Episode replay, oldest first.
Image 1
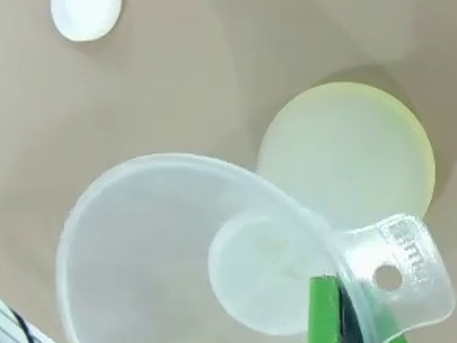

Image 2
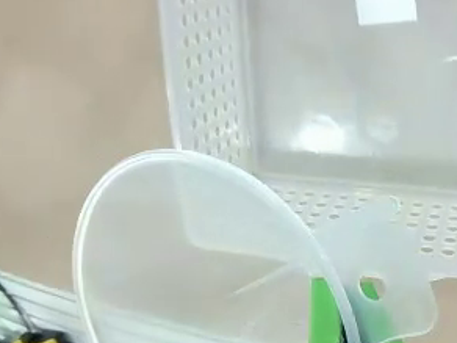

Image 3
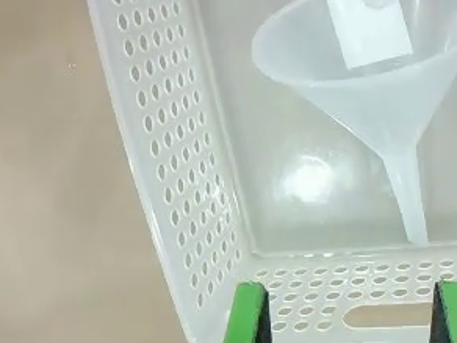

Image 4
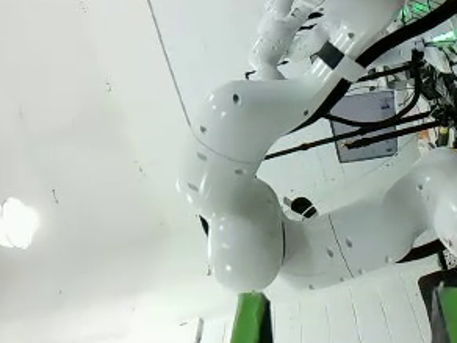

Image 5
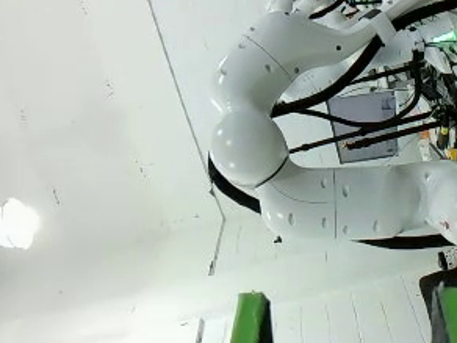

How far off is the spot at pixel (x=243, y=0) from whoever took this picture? Somewhere near 191.2 inches.
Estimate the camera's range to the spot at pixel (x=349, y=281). About 144.3 inches from the camera.
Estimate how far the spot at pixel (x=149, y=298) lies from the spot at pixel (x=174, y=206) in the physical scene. That's roughly 50.8 inches.
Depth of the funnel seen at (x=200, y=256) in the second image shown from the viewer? The camera is 7.4 inches from the funnel seen at (x=200, y=256) in the second image shown.
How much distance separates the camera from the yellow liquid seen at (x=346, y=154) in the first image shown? It's roughly 13.0 inches from the lens.
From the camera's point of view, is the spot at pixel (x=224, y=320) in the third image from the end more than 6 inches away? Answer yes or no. Yes.
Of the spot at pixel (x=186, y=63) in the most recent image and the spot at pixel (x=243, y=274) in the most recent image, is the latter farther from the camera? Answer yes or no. No.
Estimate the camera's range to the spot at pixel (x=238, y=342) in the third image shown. About 4.7 inches from the camera.
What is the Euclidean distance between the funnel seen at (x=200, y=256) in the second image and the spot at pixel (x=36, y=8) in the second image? They're about 12.7 inches apart.
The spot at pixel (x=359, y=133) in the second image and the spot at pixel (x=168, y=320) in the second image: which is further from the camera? The spot at pixel (x=359, y=133) in the second image, it's more distant.
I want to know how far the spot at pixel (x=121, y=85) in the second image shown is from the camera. Estimated at 16.5 inches.
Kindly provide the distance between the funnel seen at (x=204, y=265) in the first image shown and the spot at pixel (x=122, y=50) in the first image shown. Straight line: 9.1 inches.
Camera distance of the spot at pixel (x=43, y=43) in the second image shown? Its depth is about 17.2 inches.
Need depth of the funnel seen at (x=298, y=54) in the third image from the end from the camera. Depth: 11.4 inches.
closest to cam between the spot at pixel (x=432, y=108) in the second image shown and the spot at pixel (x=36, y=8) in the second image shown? Looks like the spot at pixel (x=432, y=108) in the second image shown.
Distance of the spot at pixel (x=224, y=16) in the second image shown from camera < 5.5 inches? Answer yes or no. No.
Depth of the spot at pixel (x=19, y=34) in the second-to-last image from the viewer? I'd say 196.7 inches.
